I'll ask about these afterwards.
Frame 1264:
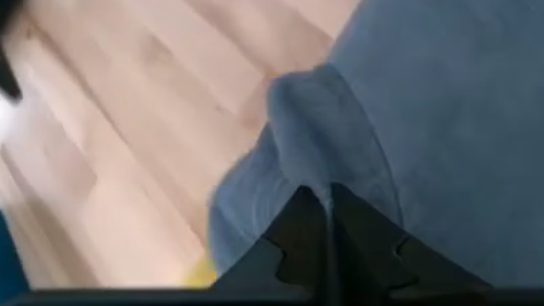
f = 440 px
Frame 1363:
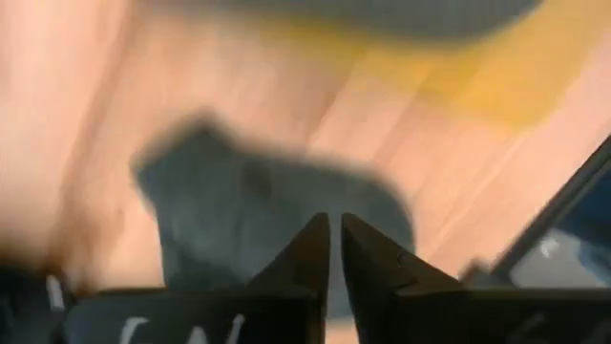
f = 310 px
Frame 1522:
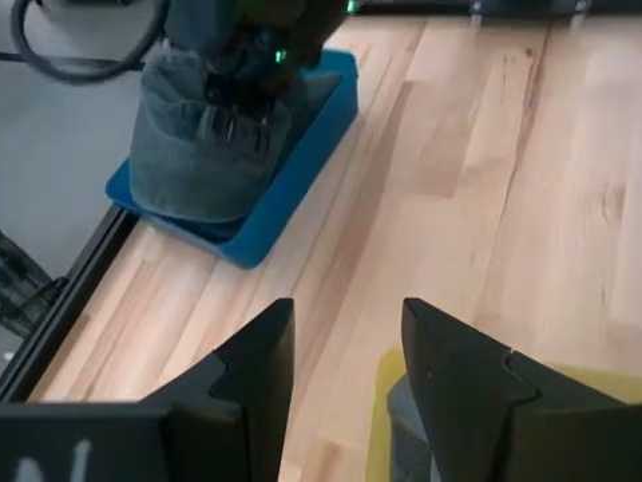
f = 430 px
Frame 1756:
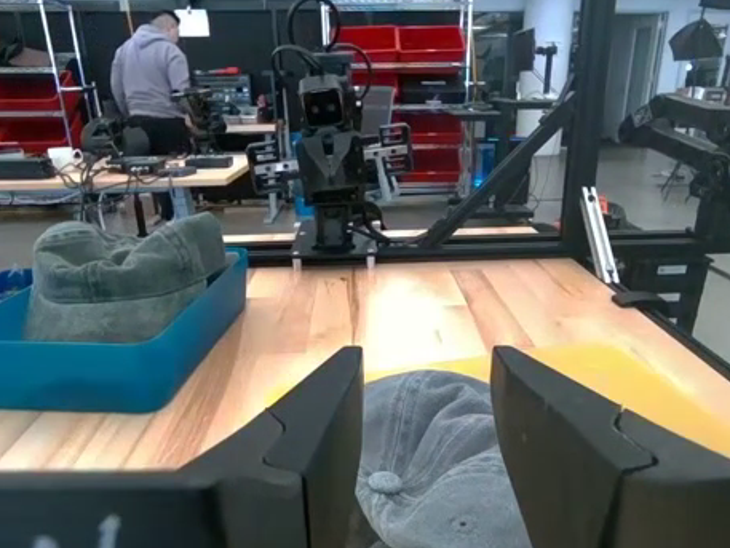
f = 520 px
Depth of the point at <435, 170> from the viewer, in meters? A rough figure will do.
That's 4.54 m.

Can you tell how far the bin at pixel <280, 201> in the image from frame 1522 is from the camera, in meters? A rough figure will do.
Estimated at 0.42 m.

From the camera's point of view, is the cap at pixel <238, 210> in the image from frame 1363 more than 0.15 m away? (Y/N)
Y

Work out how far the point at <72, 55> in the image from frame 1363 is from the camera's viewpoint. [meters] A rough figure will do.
0.20 m.

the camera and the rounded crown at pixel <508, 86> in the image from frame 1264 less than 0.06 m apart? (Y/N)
N

